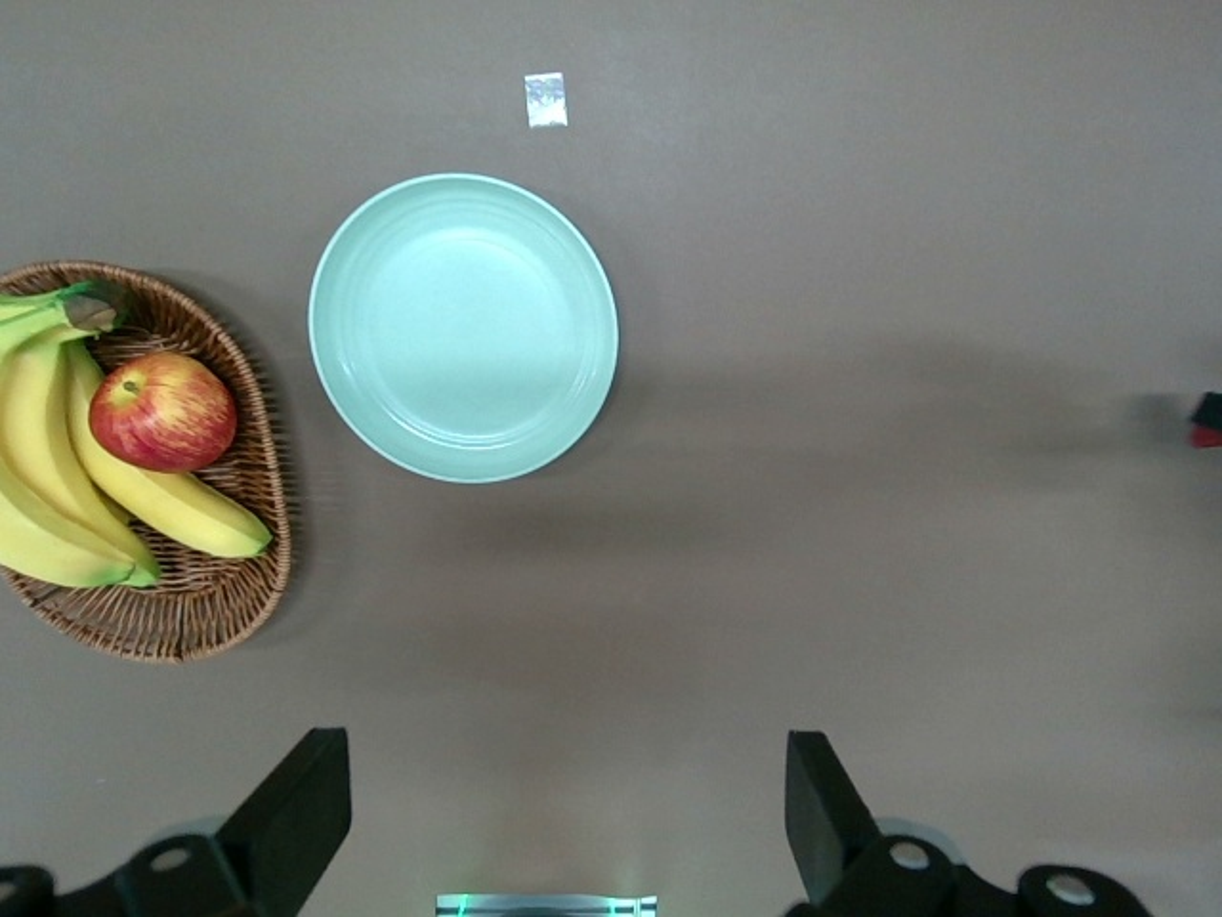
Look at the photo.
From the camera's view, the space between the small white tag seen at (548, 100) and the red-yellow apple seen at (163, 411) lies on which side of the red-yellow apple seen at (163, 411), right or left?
Right.
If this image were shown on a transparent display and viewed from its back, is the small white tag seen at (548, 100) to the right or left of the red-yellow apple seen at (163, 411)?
Left.
